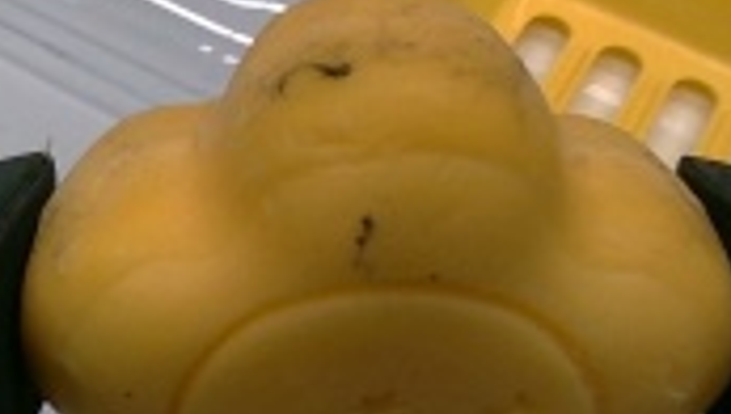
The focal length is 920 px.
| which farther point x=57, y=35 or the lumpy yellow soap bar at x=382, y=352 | point x=57, y=35 |
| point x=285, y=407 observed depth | 7.2 cm |
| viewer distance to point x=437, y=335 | 7.0 cm |
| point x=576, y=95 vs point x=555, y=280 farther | point x=576, y=95 |
